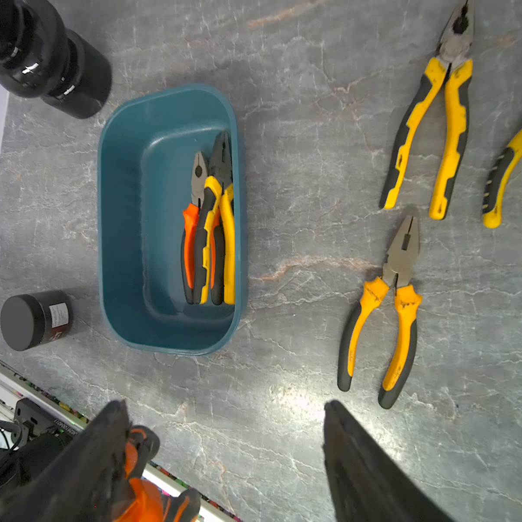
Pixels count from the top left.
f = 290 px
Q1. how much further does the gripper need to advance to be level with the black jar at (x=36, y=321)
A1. Estimated 0.236 m.

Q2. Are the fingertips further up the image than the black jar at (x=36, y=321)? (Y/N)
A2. N.

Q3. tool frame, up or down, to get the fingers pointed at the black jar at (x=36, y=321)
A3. You'd move down.

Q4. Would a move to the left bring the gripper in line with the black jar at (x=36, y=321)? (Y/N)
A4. Y

